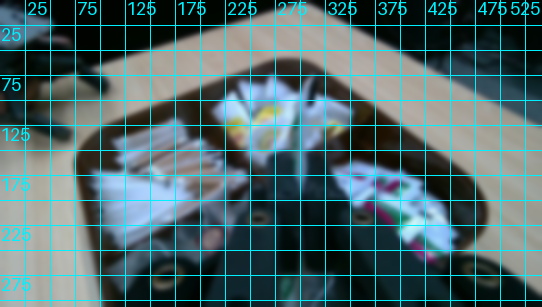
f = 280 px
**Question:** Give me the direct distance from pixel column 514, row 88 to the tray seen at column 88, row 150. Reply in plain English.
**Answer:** Straight line: 181.2 cm.

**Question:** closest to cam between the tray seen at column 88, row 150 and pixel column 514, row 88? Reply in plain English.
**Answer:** Should be the tray seen at column 88, row 150.

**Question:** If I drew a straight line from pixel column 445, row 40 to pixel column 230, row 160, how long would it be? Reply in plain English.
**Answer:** I'd say 179.3 cm.

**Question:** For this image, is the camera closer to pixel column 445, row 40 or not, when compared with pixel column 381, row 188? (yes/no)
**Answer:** No

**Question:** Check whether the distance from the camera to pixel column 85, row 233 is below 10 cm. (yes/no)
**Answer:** No

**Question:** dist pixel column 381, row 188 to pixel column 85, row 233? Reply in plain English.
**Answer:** My estimate is 26.9 cm.

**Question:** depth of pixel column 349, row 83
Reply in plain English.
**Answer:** 38.9 cm from the camera.

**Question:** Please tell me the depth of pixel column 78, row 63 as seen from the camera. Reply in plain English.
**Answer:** Its depth is about 37.0 cm.

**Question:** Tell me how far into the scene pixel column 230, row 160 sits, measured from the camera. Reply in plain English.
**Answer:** Approximately 26.4 cm.

